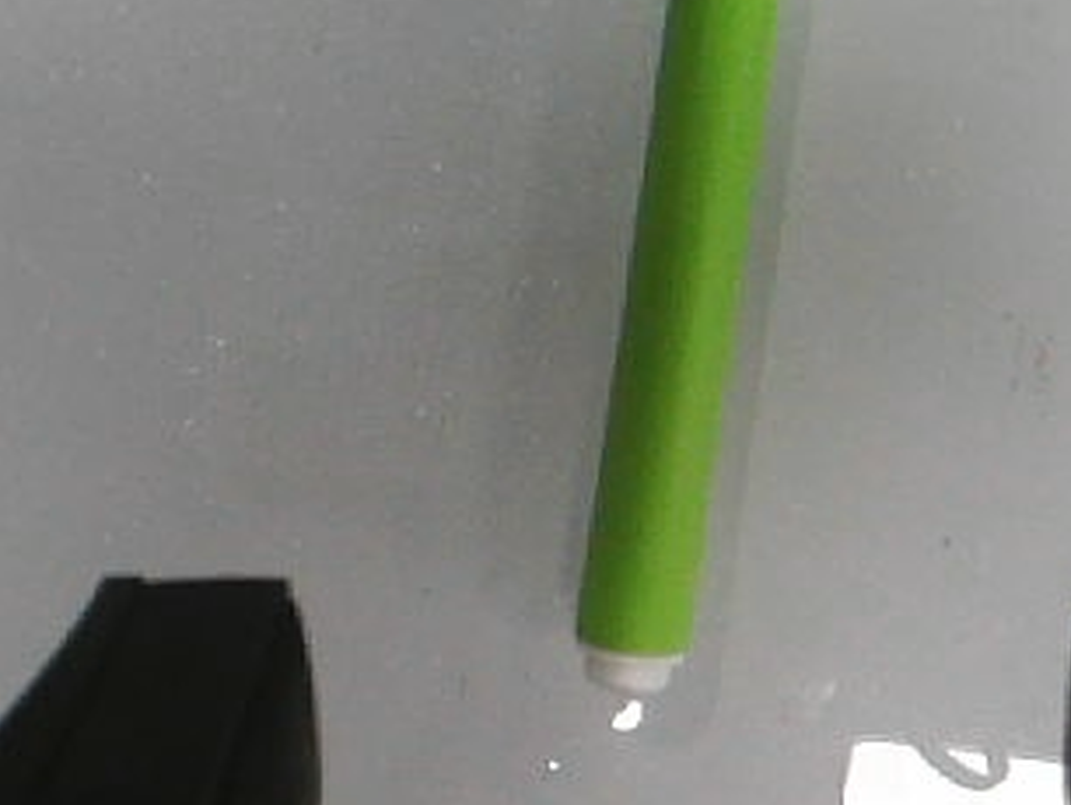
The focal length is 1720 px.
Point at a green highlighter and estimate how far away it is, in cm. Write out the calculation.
Position in the image: (715, 68)
Opposite edges: (640, 204), (751, 220)
Size in pixels = sqrt((751 - 640)^2 + (220 - 204)^2) = 112 px
Actual size ≈ 1.6 cm
Distance from the camera = focal length * actual size / size in pixels = 1720 * 1.6 / 112 = 24.6 cm
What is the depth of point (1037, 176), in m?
0.245
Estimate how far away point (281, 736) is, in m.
0.103
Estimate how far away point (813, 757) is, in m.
0.241
